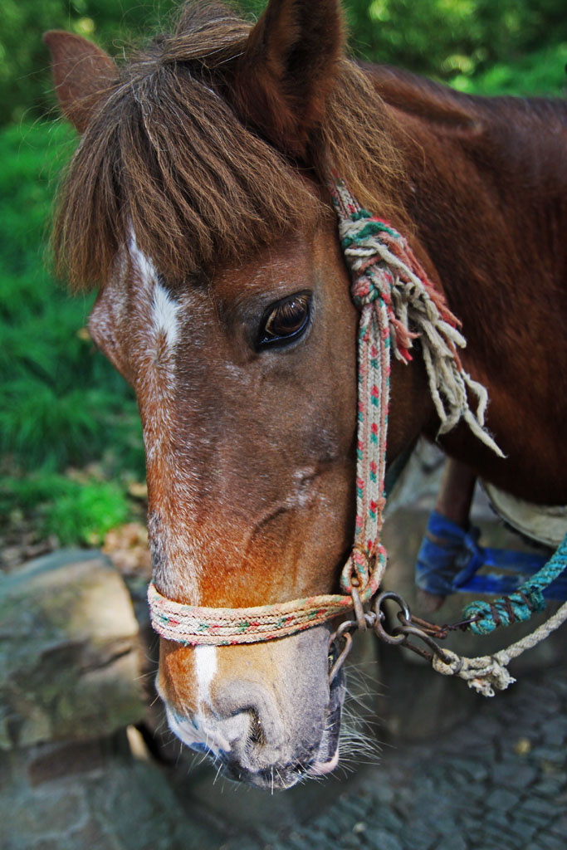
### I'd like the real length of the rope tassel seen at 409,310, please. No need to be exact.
240 millimeters.

